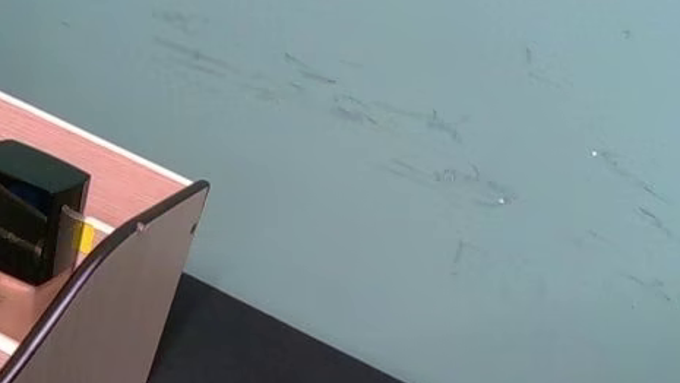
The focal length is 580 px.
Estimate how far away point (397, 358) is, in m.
0.453
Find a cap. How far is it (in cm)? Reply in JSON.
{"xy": [21, 201], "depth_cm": 20.0}
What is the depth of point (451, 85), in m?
0.375
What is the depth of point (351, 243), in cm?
43.1
